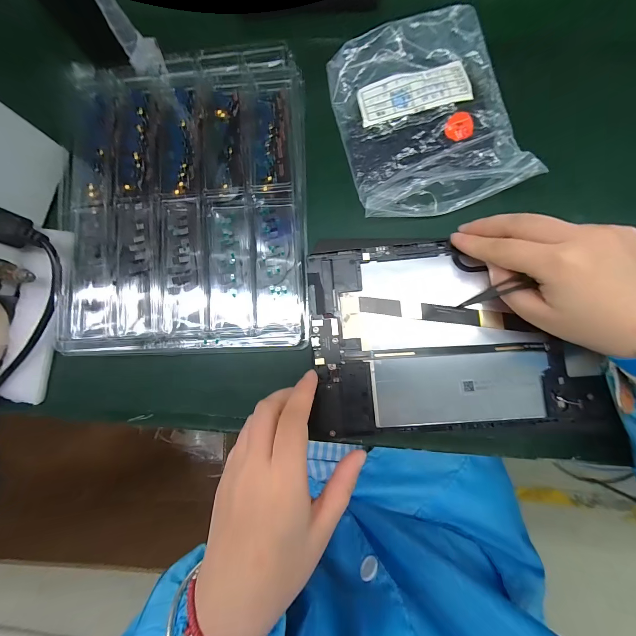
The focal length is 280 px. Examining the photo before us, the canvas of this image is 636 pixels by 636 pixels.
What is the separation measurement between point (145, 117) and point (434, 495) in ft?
1.73

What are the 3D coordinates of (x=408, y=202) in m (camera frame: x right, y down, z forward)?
(0.082, -0.105, 0.254)

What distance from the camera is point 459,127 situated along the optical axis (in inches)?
9.83

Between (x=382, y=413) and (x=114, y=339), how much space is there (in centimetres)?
23.4

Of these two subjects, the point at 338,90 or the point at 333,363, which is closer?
the point at 333,363

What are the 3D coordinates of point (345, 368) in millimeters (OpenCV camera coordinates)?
(22, 40, 221)

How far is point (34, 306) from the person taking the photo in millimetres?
265

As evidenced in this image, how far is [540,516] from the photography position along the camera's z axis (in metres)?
0.85

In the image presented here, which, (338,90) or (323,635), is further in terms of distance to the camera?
(338,90)

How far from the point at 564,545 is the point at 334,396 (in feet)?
3.54

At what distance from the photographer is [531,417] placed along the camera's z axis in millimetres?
212

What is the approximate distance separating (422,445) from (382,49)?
1.143ft

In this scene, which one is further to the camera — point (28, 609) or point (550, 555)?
point (550, 555)

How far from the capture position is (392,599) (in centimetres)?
21.0

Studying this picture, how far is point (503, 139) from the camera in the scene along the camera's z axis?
0.780 feet

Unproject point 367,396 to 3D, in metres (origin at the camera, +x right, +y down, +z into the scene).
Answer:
(0.038, 0.061, 0.217)

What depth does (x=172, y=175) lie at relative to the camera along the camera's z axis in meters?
0.26

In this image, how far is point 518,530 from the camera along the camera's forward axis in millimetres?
359

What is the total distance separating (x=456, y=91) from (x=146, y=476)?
1139mm

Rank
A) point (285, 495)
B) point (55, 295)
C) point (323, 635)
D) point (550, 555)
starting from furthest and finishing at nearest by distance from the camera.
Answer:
point (550, 555), point (55, 295), point (323, 635), point (285, 495)

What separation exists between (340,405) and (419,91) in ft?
0.91

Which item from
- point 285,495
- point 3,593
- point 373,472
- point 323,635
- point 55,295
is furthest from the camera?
point 3,593

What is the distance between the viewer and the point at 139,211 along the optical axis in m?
0.25
